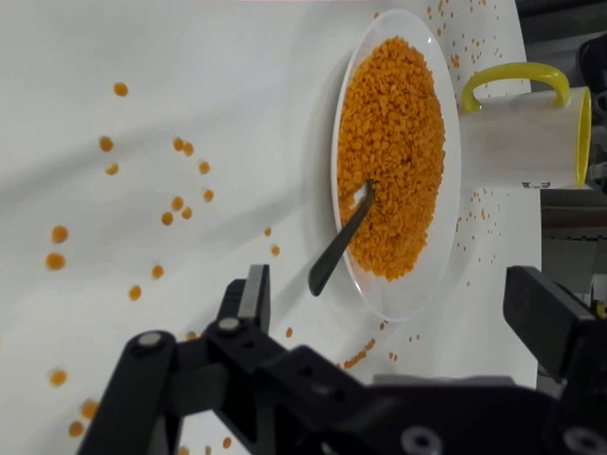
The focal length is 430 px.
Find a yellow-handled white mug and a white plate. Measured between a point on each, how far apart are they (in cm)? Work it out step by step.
Yellow-handled white mug: pixel (518, 145), depth ≈ 34.1 cm
White plate: pixel (401, 302), depth ≈ 28.2 cm
Gap in the image plane ≈ 15.5 cm
Depth gap = 34.1 - 28.2 = 5.9 cm
Total distance = sqrt(gap in the image plane^2 + depth gap^2) = sqrt(15.5^2 + 5.9^2) = 16.6 cm
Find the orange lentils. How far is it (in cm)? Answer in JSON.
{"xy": [398, 133], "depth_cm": 24.8}
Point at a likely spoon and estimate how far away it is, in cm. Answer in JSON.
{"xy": [338, 249], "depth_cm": 19.4}
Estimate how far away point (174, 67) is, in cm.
14.8
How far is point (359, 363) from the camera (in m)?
0.265
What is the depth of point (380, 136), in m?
0.242
